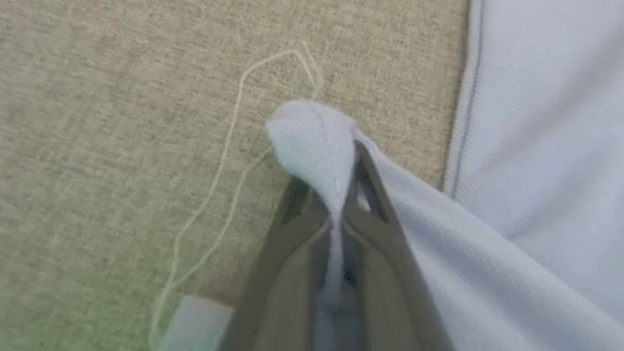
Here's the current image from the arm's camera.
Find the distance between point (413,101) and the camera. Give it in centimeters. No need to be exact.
approx. 12 centimeters
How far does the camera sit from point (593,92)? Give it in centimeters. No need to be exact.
approx. 13 centimeters
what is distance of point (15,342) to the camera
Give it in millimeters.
approx. 87 millimeters
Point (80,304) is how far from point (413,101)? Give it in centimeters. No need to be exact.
approx. 9 centimeters
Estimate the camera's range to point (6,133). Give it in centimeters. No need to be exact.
approx. 10 centimeters
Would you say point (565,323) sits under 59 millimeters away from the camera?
nope
